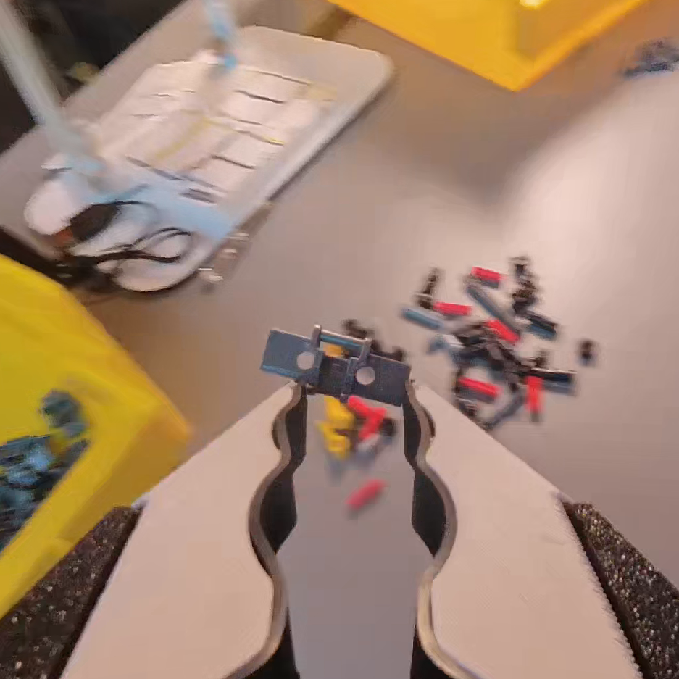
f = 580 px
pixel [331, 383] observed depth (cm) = 15.3
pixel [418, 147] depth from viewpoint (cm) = 36.1
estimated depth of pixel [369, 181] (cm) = 35.4
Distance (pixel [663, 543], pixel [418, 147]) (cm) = 25.6
